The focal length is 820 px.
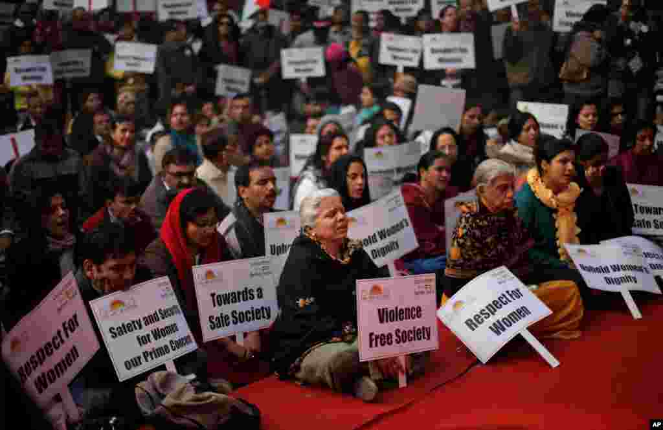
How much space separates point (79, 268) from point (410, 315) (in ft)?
6.16

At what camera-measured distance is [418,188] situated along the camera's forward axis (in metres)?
7.02

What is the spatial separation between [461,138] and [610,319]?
3403mm

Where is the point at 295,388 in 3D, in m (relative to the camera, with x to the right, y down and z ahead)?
(-0.21, 1.03, 4.89)

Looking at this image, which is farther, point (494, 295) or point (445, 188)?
point (445, 188)

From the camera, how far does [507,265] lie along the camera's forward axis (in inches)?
229

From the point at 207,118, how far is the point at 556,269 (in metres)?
5.48

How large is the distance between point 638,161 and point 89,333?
5.20 m

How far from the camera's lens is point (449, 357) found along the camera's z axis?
5387 millimetres

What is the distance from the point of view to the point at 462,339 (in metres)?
5.29

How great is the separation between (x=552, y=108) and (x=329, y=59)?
3.91 meters

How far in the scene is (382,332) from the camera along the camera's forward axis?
15.2ft

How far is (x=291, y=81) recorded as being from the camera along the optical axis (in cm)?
1198

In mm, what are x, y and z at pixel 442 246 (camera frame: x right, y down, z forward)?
(934, 262, 6926)

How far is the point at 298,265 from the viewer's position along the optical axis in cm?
491

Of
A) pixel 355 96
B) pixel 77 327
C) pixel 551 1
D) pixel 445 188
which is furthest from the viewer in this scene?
pixel 355 96

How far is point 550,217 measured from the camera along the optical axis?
6.45 metres

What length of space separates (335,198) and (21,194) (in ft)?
7.94

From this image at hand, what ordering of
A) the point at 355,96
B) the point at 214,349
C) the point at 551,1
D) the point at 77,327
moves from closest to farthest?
the point at 77,327
the point at 214,349
the point at 551,1
the point at 355,96

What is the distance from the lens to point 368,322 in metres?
4.57

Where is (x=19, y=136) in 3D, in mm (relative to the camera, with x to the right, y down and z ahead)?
(-3149, -796, 8297)

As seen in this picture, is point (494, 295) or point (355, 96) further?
point (355, 96)

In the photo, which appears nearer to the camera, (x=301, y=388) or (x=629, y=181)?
(x=301, y=388)
